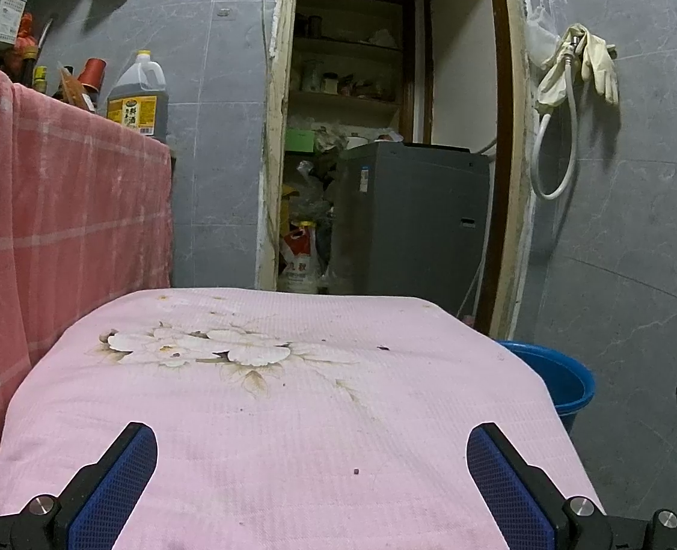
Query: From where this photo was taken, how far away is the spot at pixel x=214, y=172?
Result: around 80.4 cm
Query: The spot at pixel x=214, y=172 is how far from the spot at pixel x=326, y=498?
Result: around 79.2 cm
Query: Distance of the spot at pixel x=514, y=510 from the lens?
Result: around 7.1 cm
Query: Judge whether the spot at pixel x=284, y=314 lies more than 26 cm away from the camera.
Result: yep
